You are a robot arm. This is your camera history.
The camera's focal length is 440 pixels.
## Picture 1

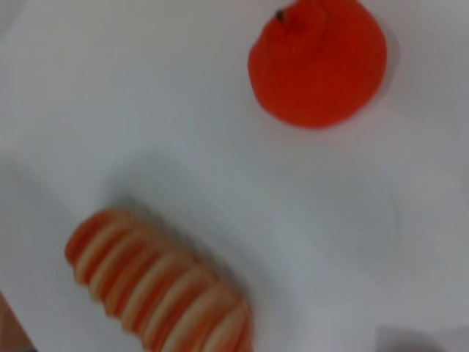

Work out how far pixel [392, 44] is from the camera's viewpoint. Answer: Pixel [392, 44] sits 284 mm from the camera.
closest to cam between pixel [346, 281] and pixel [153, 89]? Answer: Between pixel [346, 281] and pixel [153, 89], the one closer to the camera is pixel [346, 281].
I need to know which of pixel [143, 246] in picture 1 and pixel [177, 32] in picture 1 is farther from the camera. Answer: Between pixel [143, 246] in picture 1 and pixel [177, 32] in picture 1, the one lying at greater depth is pixel [177, 32] in picture 1.
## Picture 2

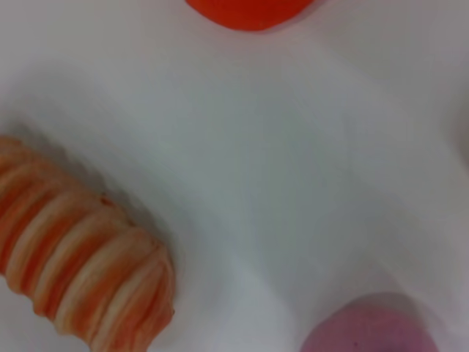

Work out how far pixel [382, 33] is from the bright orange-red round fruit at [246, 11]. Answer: The bright orange-red round fruit at [246, 11] lies at a distance from pixel [382, 33] of about 68 mm.
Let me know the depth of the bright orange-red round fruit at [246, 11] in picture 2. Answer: From the lens, the bright orange-red round fruit at [246, 11] in picture 2 is about 224 mm away.
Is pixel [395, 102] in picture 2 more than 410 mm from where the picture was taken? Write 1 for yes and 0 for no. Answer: 0
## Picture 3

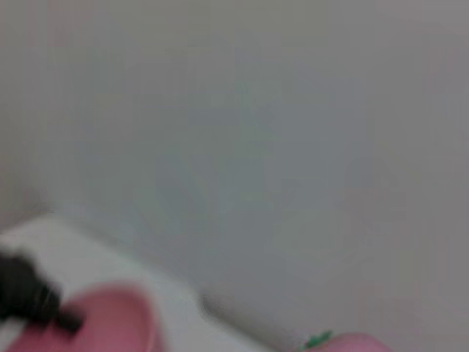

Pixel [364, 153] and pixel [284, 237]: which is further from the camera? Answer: Of pixel [364, 153] and pixel [284, 237], the one sitting further away is pixel [284, 237].
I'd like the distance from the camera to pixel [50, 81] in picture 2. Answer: The photo places pixel [50, 81] in picture 2 at a depth of 255 mm.
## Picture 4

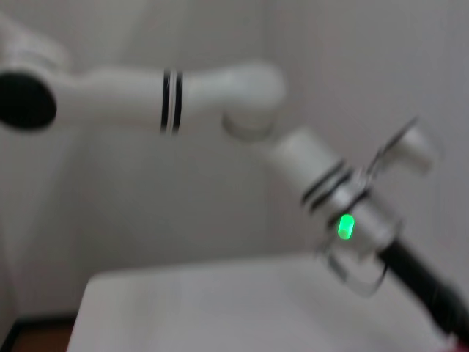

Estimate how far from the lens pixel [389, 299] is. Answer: From where the picture was taken, pixel [389, 299] is about 717 mm away.
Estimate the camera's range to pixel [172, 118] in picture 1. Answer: Relative to the camera, pixel [172, 118] in picture 1 sits at a depth of 326 mm.
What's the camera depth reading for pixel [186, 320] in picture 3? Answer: Pixel [186, 320] in picture 3 is at a depth of 525 mm.
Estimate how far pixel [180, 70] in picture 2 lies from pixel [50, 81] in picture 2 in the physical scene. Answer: From pixel [50, 81] in picture 2 to pixel [180, 70] in picture 2 it is 78 mm.
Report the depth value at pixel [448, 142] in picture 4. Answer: Pixel [448, 142] in picture 4 is at a depth of 665 mm.
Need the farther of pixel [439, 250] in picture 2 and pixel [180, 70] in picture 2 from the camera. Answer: Between pixel [439, 250] in picture 2 and pixel [180, 70] in picture 2, the more distant from the lens is pixel [180, 70] in picture 2.
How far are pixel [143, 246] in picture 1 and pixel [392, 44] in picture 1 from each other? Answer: A string stretched from pixel [143, 246] in picture 1 to pixel [392, 44] in picture 1 would measure 205 mm.
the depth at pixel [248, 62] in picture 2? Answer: The photo places pixel [248, 62] in picture 2 at a depth of 230 mm.
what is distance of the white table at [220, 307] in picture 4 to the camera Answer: The white table at [220, 307] in picture 4 has a depth from the camera of 699 mm.
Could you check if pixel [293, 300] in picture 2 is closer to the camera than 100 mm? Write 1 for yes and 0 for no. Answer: 0
